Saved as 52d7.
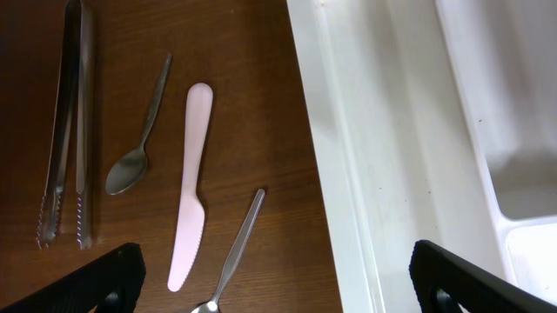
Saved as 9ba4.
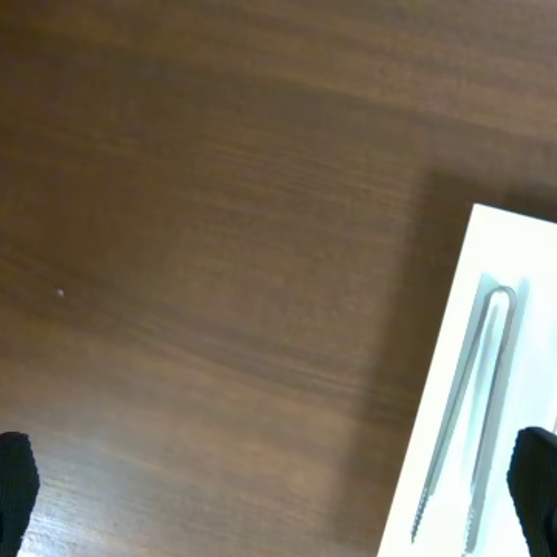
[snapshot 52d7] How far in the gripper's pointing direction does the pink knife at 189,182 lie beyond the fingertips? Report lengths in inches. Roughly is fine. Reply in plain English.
5 in ahead.

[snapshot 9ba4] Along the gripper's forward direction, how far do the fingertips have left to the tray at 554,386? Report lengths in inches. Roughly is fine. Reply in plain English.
Close to 10 in.

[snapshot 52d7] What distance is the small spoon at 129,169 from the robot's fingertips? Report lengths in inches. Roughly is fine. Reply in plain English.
Estimated at 8 in.

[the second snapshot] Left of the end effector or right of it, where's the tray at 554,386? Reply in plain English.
Pretty sure it's right.

